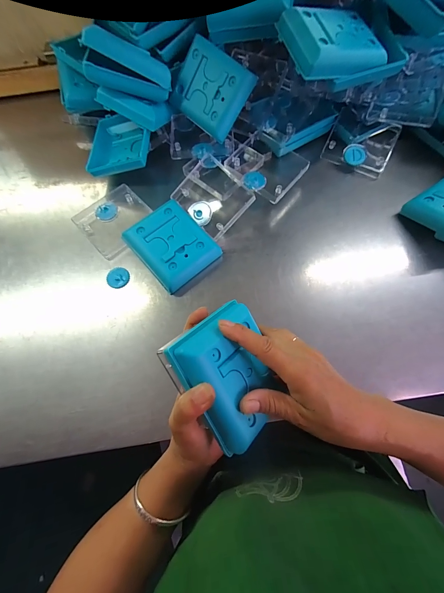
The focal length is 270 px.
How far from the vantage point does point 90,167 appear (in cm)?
40.2

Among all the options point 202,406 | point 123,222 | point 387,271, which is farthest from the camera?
point 123,222

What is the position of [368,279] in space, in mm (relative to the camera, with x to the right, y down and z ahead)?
(195, -22, 354)

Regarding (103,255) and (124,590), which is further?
(103,255)

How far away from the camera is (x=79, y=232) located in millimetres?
398

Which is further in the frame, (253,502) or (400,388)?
(400,388)

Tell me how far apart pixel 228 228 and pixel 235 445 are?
0.892ft

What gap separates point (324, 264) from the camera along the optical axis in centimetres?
36.5

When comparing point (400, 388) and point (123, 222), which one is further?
point (123, 222)

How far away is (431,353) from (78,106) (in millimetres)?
621

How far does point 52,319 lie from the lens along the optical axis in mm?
351

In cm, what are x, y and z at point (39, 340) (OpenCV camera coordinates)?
(-23.5, 5.7, 34.0)

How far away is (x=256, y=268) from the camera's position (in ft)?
1.212

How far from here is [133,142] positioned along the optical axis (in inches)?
16.65

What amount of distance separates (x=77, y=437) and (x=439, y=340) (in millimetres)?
447

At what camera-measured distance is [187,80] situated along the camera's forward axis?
14.95 inches

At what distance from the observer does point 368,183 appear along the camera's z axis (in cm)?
41.5

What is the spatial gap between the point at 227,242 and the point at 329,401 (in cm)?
24.9

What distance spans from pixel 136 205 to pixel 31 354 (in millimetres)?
255

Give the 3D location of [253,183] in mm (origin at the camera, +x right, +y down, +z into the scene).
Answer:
(46, -166, 388)

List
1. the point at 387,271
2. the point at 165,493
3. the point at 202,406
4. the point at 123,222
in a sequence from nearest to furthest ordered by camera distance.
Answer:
the point at 202,406
the point at 165,493
the point at 387,271
the point at 123,222

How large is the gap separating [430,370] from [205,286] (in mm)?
293

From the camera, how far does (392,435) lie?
21.6cm
